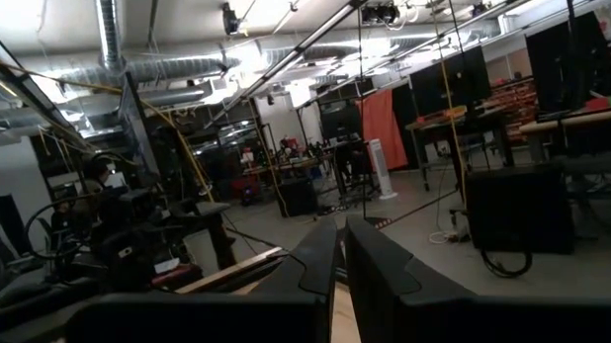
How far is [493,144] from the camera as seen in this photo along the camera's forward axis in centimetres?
274.5

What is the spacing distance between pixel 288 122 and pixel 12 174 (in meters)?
3.960

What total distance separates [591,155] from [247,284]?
238.0 centimetres

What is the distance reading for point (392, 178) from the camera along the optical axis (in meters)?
5.599

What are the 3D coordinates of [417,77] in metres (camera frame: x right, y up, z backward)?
(1.020, 0.852, -2.909)

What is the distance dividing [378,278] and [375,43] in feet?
19.194

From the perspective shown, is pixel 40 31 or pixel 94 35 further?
pixel 94 35

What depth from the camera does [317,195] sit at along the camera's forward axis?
5.048m

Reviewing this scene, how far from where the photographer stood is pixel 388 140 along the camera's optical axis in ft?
18.073

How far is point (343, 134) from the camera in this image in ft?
15.446

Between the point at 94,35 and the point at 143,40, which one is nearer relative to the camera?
the point at 94,35

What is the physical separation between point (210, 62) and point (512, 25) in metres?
4.841

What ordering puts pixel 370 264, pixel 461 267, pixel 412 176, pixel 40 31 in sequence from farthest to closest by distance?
pixel 412 176, pixel 40 31, pixel 461 267, pixel 370 264

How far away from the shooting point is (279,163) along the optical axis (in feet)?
17.636

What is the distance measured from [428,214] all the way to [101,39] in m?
3.817

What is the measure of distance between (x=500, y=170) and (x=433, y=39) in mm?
4012

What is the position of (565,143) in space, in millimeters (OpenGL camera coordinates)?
(1715, 183, -2086)

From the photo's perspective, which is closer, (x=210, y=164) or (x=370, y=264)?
(x=370, y=264)

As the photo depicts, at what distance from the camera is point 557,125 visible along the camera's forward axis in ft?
6.625

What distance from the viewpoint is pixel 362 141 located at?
4626mm

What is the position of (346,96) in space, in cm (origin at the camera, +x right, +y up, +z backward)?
(71.5, 130.1, -558.4)

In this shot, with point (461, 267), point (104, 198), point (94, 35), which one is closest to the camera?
point (104, 198)

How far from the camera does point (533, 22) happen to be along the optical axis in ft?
16.605
